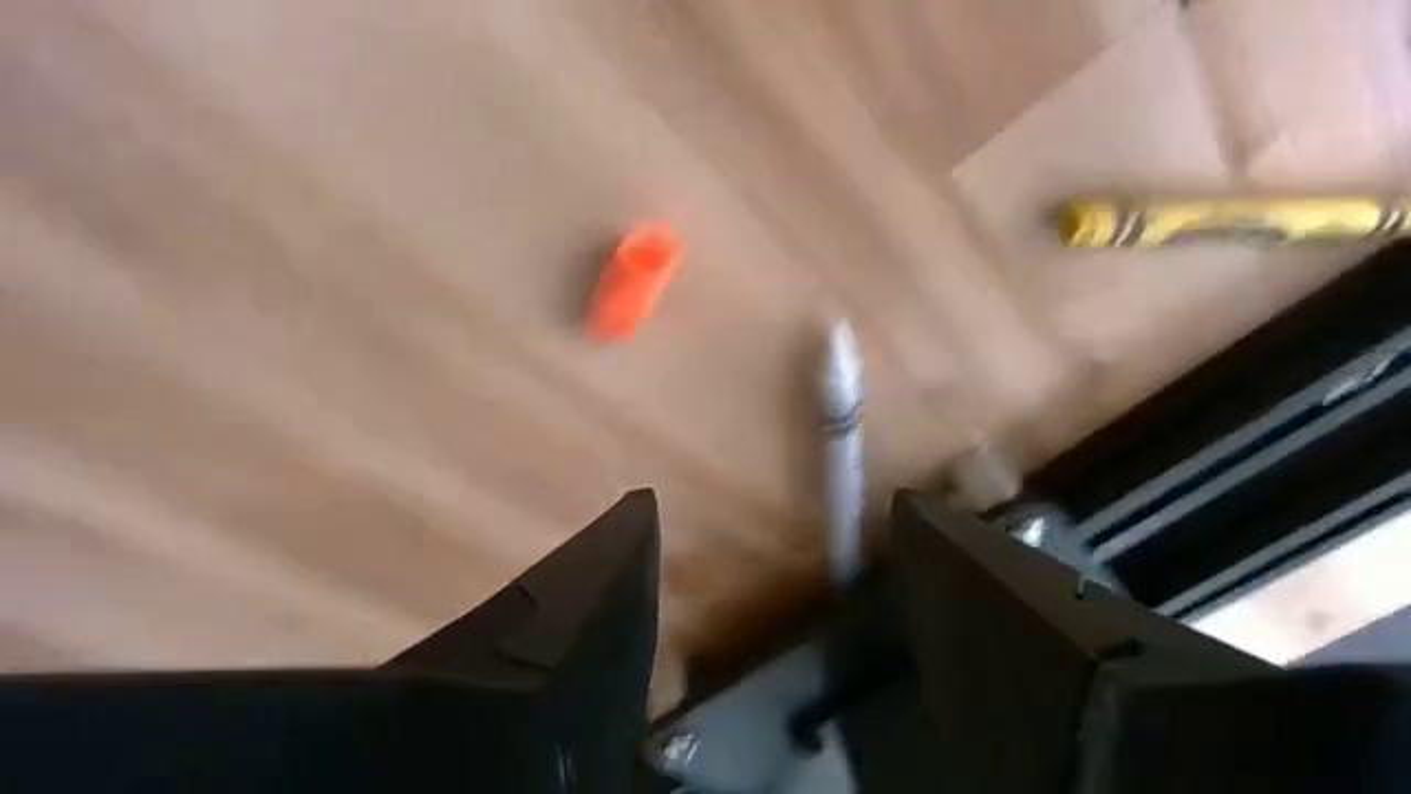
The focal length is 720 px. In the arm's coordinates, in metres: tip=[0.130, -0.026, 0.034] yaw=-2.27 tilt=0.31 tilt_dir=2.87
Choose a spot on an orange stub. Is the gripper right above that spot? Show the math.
Orange stub: pixel (633, 281)
Spot straight below the gripper: (739, 339)
Offset right in the image: about -0.021 m
Offset up in the image: about 0.017 m
Image right, in the arm's axes = (cos(yaw), sin(yaw)) = (cos(-2.27), sin(-2.27)) = (-0.644, -0.765)
Image up, in the arm's axes = (-sin(yaw), cos(yaw)) = (0.765, -0.644)
Move = offset right * image right + offset up * image up = -0.021 * (-0.644, -0.765) + 0.017 * (0.765, -0.644) = (0.027, 0.005) m
Goal = tip + move = (0.130, -0.026) + (0.027, 0.005) = (0.157, -0.021) m
Length of the move = sqrt(0.027^2 + 0.005^2) = 0.027 m
Lined up (within 0.02 m)? 0.027 >= 0.02, so no
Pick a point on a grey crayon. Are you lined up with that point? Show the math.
Grey crayon: pixel (838, 444)
Spot straight below the gripper: (739, 339)
Offset right in the image: about 0.024 m
Offset up in the image: about -0.029 m
Image right, in the arm's axes = (cos(yaw), sin(yaw)) = (cos(-2.27), sin(-2.27)) = (-0.644, -0.765)
Image up, in the arm's axes = (-sin(yaw), cos(yaw)) = (0.765, -0.644)
Move = offset right * image right + offset up * image up = 0.024 * (-0.644, -0.765) + (-0.029) * (0.765, -0.644) = (-0.038, 0.000) m
Goal = tip + move = (0.130, -0.026) + (-0.038, 0.000) = (0.092, -0.026) m
Length of the move = sqrt((-0.038)^2 + 0.000^2) = 0.038 m
Lined up (within 0.02 m)? 0.038 >= 0.02, so no
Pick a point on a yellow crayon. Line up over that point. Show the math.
Yellow crayon: pixel (1229, 219)
Spot straight below the gripper: (739, 339)
Offset right in the image: about 0.103 m
Offset up in the image: about 0.022 m
Image right, in the arm's axes = (cos(yaw), sin(yaw)) = (cos(-2.27), sin(-2.27)) = (-0.644, -0.765)
Image up, in the arm's axes = (-sin(yaw), cos(yaw)) = (0.765, -0.644)
Move = offset right * image right + offset up * image up = 0.103 * (-0.644, -0.765) + 0.022 * (0.765, -0.644) = (-0.050, -0.093) m
Goal = tip + move = (0.130, -0.026) + (-0.050, -0.093) = (0.080, -0.119) m
Length of the move = sqrt((-0.050)^2 + (-0.093)^2) = 0.106 m
Already lined up (within 0.02 m)? 0.106 >= 0.02, so no
